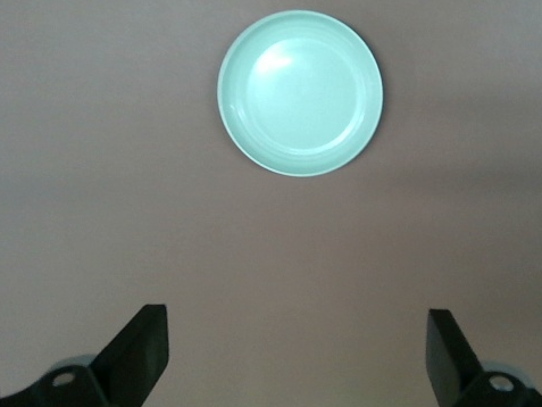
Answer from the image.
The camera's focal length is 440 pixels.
- width across the pale mint-green plate at (301, 90): 199 mm
- the pale mint-green plate at (301, 90) camera depth: 551 mm
